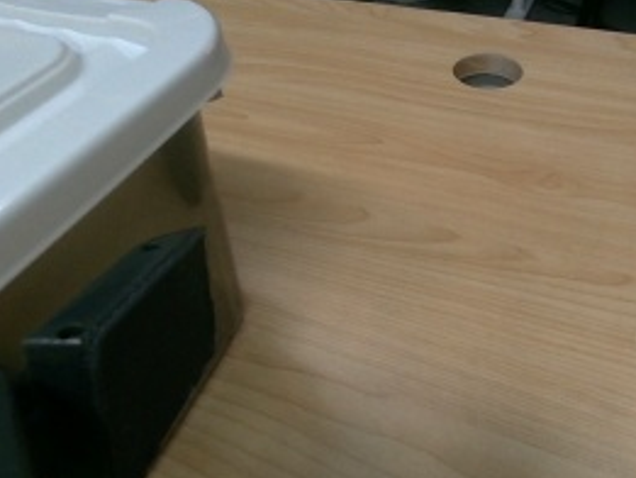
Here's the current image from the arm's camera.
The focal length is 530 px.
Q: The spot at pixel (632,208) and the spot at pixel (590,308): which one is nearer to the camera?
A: spot at pixel (590,308)
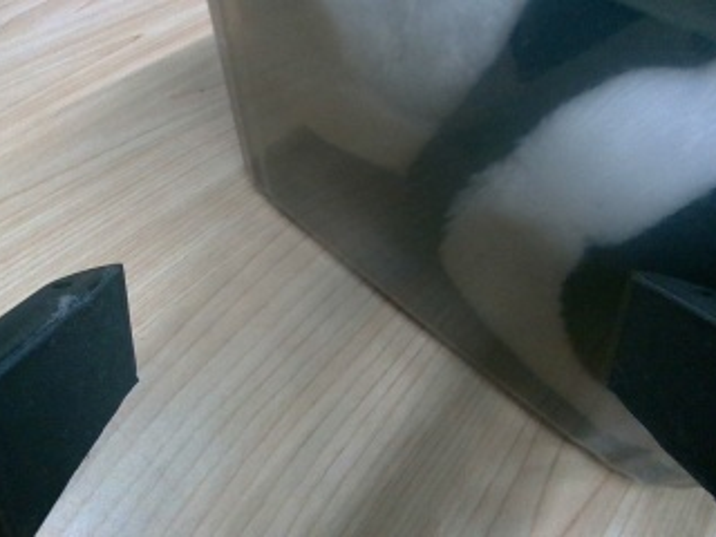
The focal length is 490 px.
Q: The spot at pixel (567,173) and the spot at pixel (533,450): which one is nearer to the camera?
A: spot at pixel (567,173)
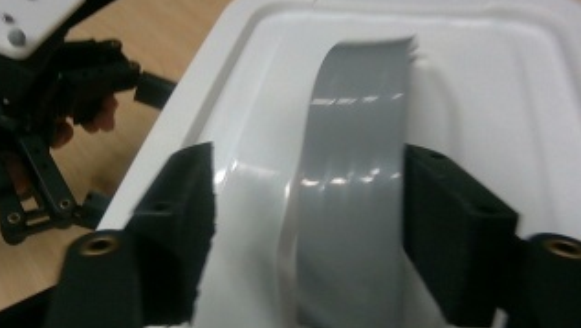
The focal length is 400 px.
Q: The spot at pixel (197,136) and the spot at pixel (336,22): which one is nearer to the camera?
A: spot at pixel (197,136)
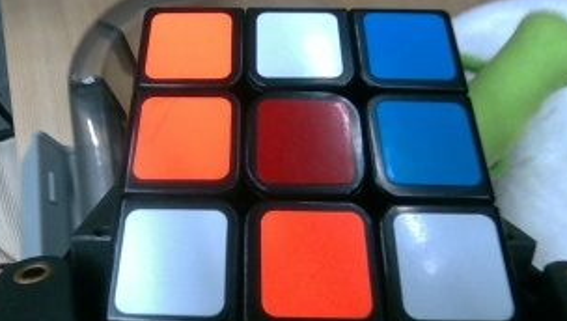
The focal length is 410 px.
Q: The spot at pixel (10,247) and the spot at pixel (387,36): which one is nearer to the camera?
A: spot at pixel (387,36)
